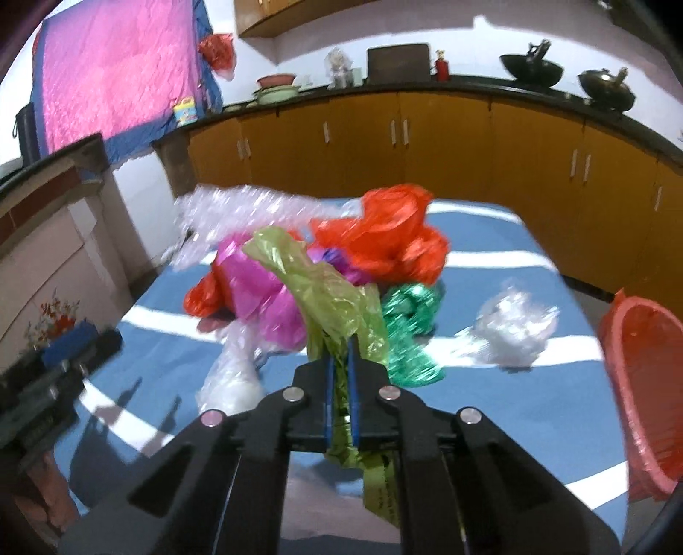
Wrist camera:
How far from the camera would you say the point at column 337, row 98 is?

104.4 centimetres.

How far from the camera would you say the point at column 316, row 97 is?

110.2 centimetres.

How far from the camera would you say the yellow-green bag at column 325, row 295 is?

11.4 centimetres.

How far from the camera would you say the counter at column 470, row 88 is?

69.1 centimetres.

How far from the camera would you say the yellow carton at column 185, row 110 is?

122.1 centimetres.

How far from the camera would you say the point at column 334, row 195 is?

141.3 centimetres.

